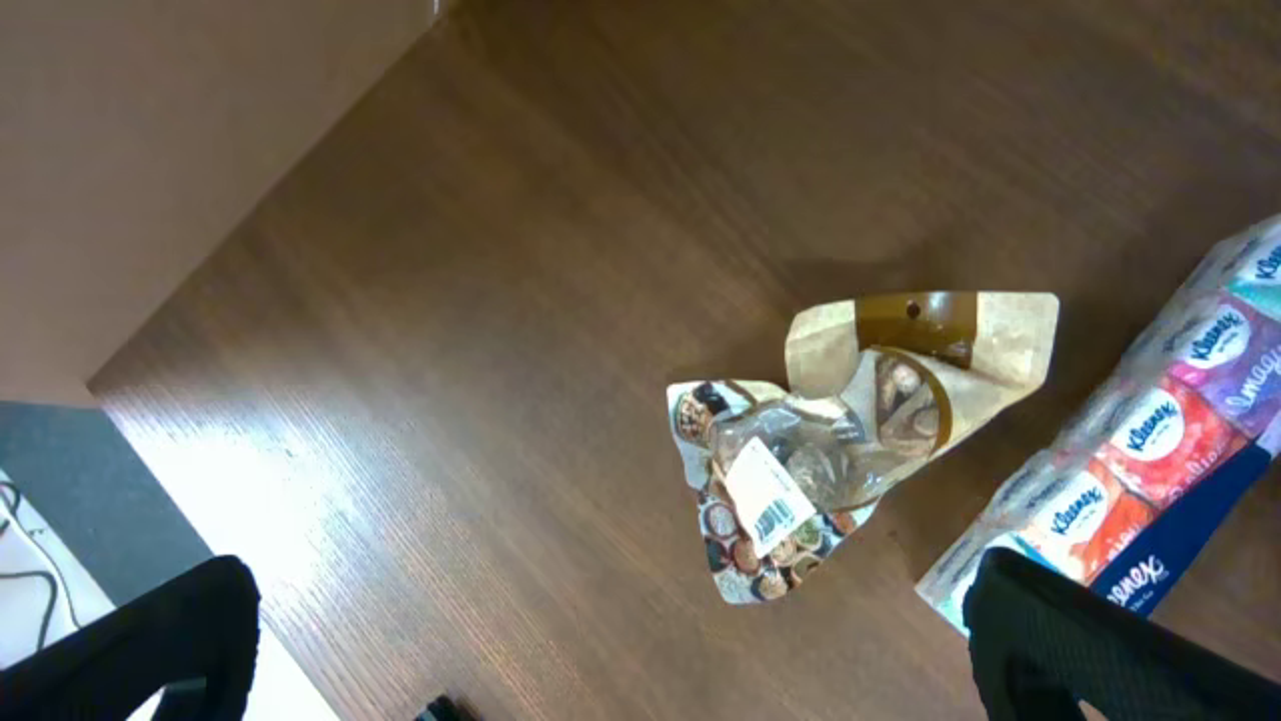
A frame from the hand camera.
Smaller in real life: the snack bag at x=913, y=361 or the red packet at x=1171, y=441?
the red packet
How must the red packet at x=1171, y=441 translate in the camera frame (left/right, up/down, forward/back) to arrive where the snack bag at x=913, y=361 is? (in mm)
109 mm left / 39 mm up / 39 mm forward
